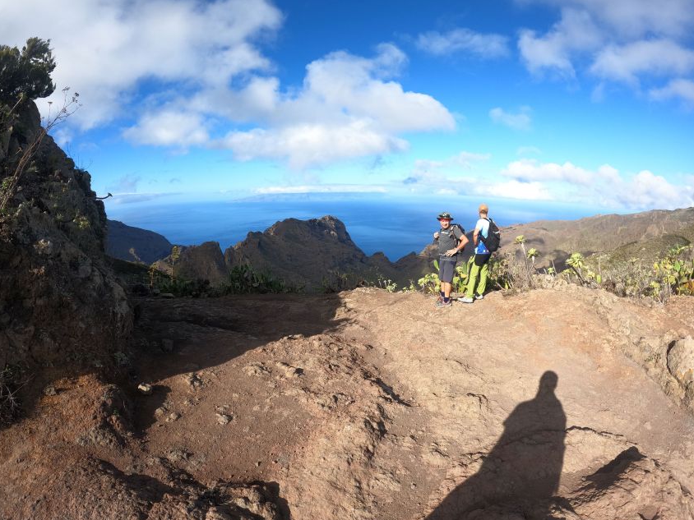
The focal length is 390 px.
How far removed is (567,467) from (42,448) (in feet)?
18.1

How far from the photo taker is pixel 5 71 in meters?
8.82

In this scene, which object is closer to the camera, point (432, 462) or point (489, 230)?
point (432, 462)

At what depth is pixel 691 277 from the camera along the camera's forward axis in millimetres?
8508

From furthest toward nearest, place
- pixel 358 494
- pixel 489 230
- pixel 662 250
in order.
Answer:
1. pixel 662 250
2. pixel 489 230
3. pixel 358 494

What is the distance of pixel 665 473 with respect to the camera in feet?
13.3

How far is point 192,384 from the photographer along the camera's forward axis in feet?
17.8

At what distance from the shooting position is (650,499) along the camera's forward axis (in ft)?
12.2

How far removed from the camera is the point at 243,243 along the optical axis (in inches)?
1980

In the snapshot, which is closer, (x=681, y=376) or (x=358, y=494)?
(x=358, y=494)

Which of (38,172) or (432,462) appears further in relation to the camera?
(38,172)

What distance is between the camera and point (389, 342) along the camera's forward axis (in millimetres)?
7304

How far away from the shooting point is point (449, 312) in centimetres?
786

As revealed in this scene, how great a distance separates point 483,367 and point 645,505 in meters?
2.61

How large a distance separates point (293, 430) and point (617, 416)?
13.8 ft

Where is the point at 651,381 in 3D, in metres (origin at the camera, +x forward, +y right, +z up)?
(5.57, 4.35, -1.74)

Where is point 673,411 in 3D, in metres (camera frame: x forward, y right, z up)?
(5.17, 4.32, -2.01)

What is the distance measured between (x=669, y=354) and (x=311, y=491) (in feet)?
18.1

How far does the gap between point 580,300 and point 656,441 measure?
2.88 meters

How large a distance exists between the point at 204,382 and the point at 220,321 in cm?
314

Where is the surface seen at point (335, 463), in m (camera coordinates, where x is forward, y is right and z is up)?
(4.27, -0.13, -2.23)

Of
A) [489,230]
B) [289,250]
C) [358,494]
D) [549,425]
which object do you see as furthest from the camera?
[289,250]

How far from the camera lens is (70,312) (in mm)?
5134
